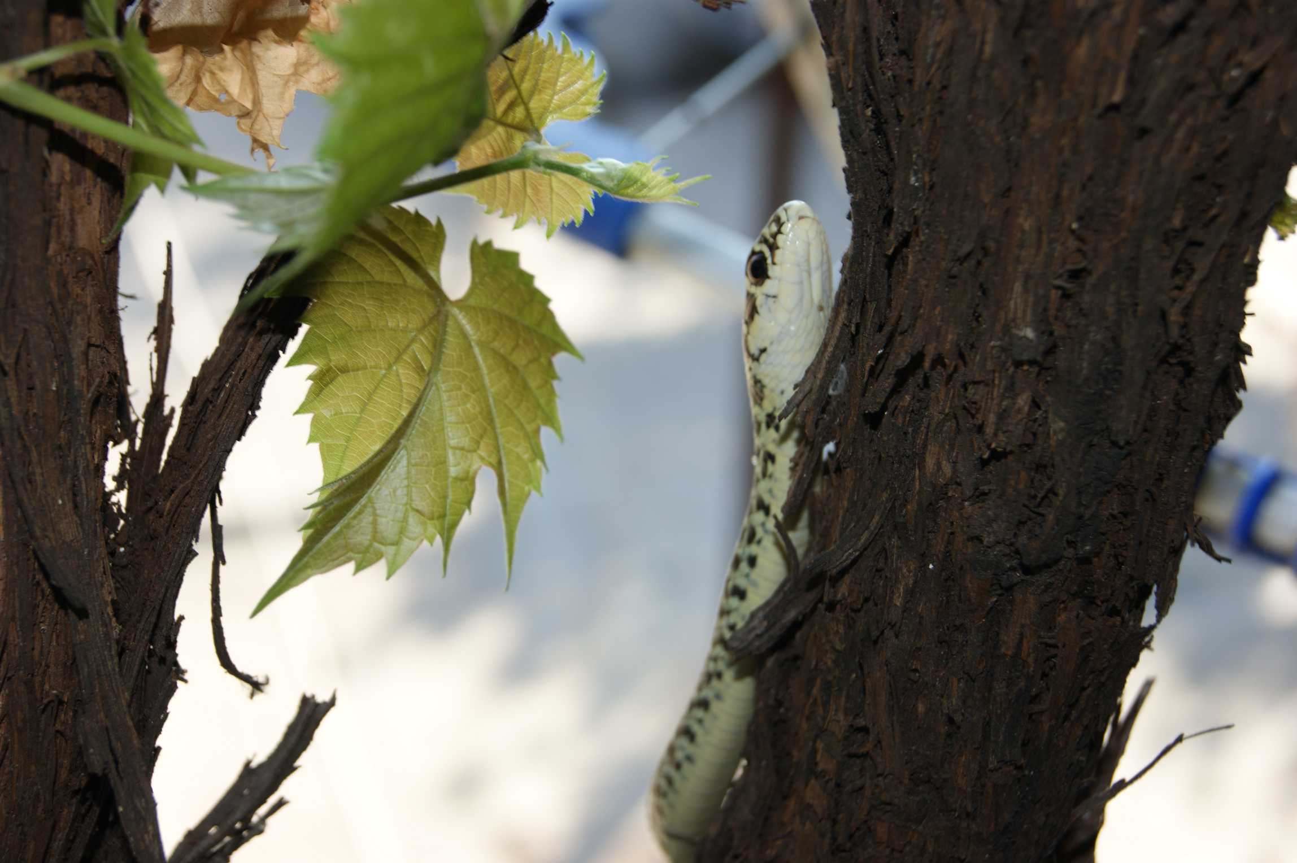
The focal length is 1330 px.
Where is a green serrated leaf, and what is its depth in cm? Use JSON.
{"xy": [417, 394], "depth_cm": 19.0}
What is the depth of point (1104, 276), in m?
0.166
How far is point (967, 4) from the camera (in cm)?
16.2
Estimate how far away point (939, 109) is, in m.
0.168
